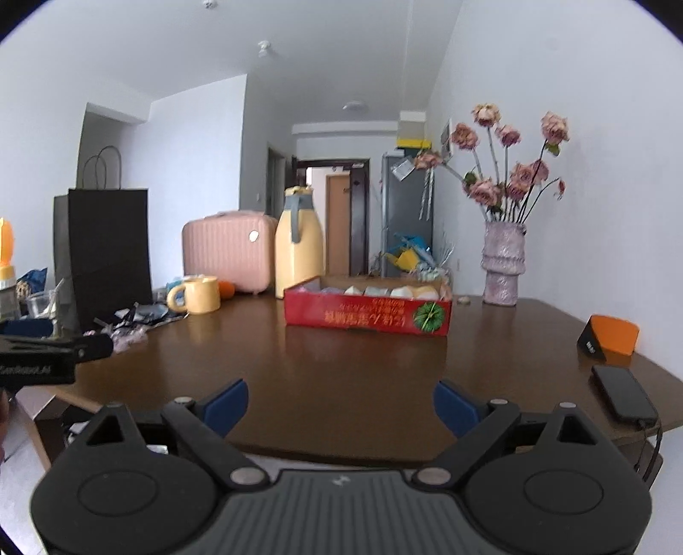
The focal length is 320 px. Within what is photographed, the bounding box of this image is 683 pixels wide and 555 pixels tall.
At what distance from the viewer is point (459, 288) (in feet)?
7.13

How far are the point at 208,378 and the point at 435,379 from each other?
30.9cm

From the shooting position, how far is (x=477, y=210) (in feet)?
5.62

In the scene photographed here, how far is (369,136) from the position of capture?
4640 millimetres

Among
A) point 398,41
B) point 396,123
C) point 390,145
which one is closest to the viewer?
point 398,41

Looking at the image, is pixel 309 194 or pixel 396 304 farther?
pixel 309 194

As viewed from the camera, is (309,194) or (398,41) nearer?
(309,194)

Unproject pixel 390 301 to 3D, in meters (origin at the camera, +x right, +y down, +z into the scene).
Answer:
(0.088, -0.009, 0.581)

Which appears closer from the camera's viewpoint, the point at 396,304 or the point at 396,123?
the point at 396,304

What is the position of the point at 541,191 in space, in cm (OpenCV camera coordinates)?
(68.9, -39.8, 88.9)

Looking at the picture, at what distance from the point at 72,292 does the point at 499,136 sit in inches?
41.57

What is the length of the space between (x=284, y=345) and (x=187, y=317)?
0.30 m

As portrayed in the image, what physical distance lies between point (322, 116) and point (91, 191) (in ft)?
14.51

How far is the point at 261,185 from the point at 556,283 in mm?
3485

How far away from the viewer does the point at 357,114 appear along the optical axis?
4.02m

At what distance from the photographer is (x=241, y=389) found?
13.3 centimetres

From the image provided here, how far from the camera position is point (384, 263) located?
349.6 cm

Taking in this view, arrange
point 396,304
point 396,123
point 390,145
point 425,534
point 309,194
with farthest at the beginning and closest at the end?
point 390,145 > point 396,123 > point 309,194 > point 396,304 > point 425,534

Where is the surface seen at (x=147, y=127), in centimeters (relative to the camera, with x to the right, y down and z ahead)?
(-236.5, -217.5, 287.6)

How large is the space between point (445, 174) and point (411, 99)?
140.6 cm

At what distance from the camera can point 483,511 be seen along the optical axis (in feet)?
0.15

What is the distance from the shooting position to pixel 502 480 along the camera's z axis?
0.06 meters

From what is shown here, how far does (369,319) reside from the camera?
601 millimetres
